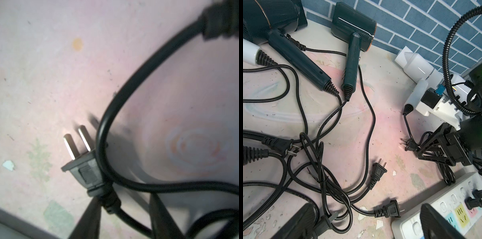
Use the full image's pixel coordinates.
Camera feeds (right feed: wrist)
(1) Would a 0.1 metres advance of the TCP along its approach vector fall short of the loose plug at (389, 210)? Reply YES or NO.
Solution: NO
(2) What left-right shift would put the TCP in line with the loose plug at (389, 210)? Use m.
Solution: right 0.037
